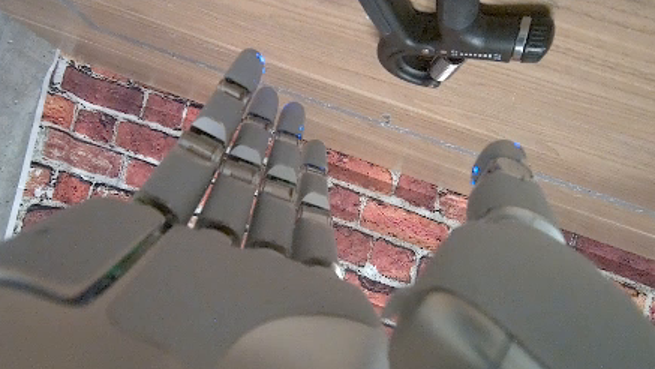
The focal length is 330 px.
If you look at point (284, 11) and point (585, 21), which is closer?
point (585, 21)

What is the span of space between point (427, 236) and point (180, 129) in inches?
22.24

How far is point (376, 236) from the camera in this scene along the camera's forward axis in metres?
0.68

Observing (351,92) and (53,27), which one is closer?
(351,92)

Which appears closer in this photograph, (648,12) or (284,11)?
(648,12)

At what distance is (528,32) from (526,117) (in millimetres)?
143

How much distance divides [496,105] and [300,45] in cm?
18.0

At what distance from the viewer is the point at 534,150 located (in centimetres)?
37.6

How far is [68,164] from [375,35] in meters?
0.71

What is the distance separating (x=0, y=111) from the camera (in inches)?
21.07

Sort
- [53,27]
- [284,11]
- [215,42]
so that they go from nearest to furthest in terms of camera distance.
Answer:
[284,11]
[215,42]
[53,27]

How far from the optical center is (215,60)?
0.41 meters

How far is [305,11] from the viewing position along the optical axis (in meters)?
0.25

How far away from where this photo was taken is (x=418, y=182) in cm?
71.3

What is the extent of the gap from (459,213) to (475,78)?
47.9 centimetres

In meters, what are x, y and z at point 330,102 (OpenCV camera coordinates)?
(0.002, -0.097, 0.425)

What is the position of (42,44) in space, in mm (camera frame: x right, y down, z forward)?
(-545, -248, 578)

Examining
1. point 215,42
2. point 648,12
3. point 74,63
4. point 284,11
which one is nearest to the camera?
point 648,12

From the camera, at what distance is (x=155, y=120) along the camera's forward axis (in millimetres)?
701

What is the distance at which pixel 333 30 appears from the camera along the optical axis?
0.862 feet

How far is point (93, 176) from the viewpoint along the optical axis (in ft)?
2.26

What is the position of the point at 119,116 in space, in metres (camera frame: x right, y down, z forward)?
(-0.463, -0.140, 0.691)

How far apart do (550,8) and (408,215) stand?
53.4cm
